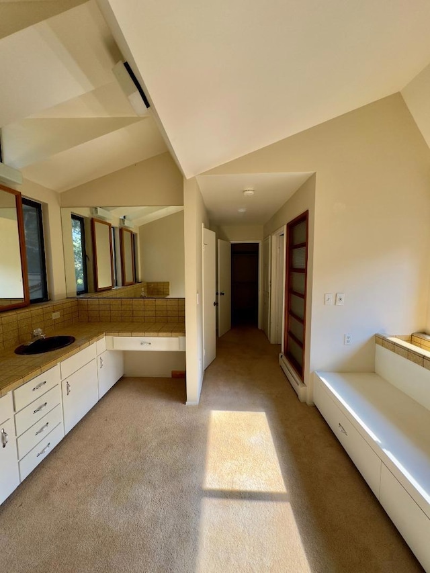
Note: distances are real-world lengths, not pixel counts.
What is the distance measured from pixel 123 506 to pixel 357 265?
8.41ft

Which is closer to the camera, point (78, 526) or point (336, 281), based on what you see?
point (78, 526)

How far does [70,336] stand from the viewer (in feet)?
7.38

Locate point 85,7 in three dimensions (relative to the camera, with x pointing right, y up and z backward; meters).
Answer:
(-0.59, 1.26, -1.04)

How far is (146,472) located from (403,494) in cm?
154

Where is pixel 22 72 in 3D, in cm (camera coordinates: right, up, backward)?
(-106, 118, -126)

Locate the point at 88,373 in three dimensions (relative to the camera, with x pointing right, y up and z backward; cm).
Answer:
(-120, -83, -217)

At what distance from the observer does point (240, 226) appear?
4895 millimetres

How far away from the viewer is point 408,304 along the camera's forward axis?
217cm

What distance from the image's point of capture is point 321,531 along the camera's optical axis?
125 cm

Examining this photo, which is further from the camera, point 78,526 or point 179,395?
point 179,395

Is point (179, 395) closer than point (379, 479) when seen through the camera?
No

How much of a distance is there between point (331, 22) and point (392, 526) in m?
2.55

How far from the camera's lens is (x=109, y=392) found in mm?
2609

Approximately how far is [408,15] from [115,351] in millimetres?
3422

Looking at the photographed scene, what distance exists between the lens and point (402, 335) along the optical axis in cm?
220

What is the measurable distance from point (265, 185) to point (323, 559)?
2.74m

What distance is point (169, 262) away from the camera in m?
2.95

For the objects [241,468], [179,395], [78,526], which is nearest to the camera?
[78,526]

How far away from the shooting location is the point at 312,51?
1.13 meters

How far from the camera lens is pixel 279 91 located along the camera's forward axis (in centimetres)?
134

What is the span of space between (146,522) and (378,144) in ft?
10.8

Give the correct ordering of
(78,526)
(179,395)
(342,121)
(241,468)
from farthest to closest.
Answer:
1. (179,395)
2. (342,121)
3. (241,468)
4. (78,526)
